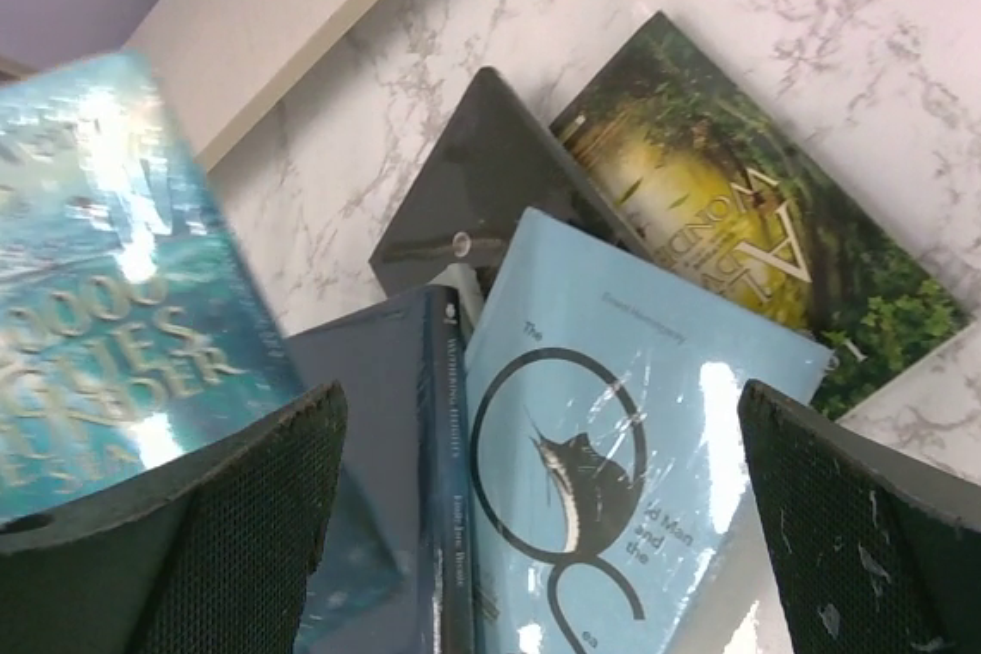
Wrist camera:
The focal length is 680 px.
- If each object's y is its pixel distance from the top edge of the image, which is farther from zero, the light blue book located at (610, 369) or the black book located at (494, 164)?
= the light blue book
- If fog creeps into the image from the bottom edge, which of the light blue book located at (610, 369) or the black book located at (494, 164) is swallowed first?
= the light blue book
